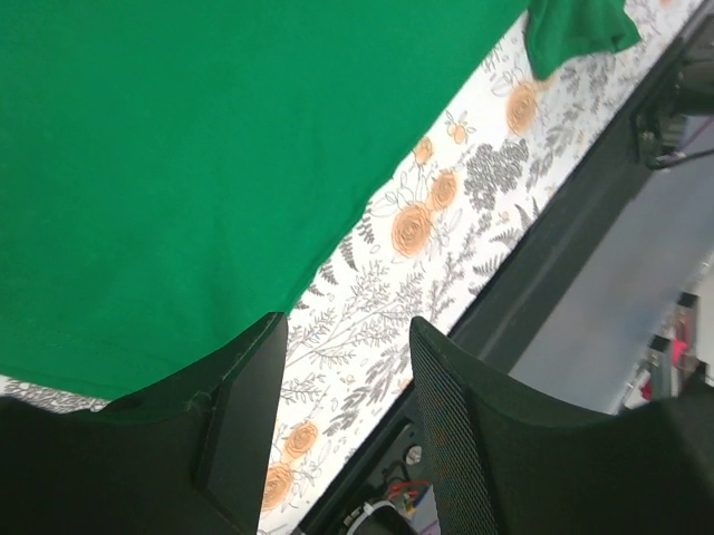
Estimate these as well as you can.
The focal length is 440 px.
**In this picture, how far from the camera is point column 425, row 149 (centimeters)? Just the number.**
30.9

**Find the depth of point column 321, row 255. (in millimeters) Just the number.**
280

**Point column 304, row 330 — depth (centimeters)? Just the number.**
29.1

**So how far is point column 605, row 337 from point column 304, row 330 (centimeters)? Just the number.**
53.6

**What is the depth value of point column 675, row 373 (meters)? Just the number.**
0.877

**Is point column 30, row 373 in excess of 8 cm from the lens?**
yes

